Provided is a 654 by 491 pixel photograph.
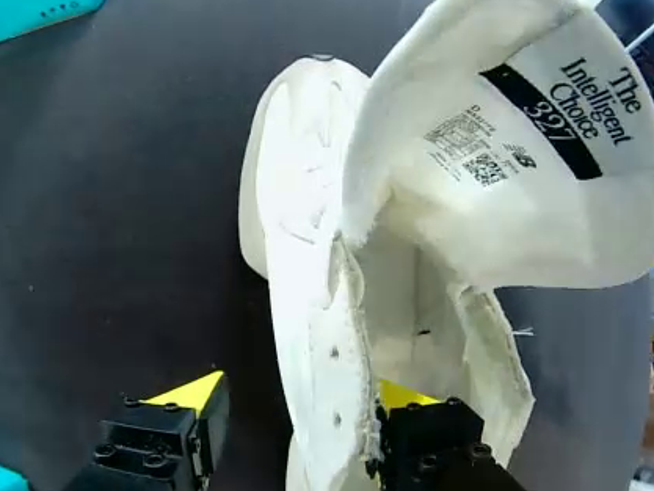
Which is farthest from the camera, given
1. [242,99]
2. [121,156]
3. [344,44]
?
[344,44]

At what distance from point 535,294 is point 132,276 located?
0.919 feet

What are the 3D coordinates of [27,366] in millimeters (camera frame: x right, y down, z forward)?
(-188, 78, 135)

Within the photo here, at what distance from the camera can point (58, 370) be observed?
0.141 meters

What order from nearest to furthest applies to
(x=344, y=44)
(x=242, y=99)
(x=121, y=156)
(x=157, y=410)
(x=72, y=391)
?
(x=157, y=410), (x=72, y=391), (x=121, y=156), (x=242, y=99), (x=344, y=44)

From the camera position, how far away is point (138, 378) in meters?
0.154

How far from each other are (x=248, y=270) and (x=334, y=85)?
0.109 metres

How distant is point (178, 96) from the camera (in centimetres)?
20.0

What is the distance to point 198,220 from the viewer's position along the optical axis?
18.3 cm

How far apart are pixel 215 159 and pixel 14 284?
165 mm

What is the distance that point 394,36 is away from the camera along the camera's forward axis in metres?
0.255

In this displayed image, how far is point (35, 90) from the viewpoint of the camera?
177 millimetres

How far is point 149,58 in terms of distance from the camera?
0.203m

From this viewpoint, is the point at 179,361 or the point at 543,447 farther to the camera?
the point at 543,447

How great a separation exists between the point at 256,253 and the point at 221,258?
2.3 centimetres

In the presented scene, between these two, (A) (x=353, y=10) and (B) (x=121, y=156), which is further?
(A) (x=353, y=10)

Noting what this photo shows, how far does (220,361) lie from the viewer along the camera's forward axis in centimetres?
16.7

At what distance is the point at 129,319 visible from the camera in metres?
0.161

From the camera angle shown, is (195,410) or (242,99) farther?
(242,99)

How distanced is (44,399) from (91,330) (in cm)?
6.4

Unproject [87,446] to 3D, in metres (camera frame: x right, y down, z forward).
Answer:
(-0.142, 0.123, 0.134)

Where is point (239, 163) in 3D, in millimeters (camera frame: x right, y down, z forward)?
(-54, -51, 196)

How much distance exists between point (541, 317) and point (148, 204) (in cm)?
29.1
